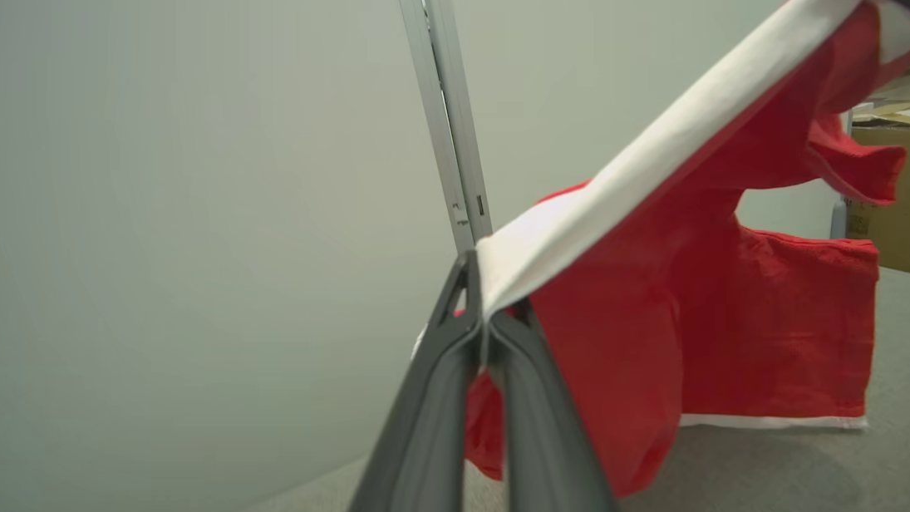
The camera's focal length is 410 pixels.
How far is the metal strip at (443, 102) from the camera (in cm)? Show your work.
True size ≈ 7.0 cm
Edges: (424, 106), (469, 97)
Apparent size = √((469 - 424)² + (106 - 97)²) = 46 px
Distance from the camera = focal length × true size / apparent size = 410 × 7.0 / 46 = 62.4 cm
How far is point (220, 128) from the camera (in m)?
0.48
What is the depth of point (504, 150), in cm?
64.1
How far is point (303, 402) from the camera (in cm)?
61.3
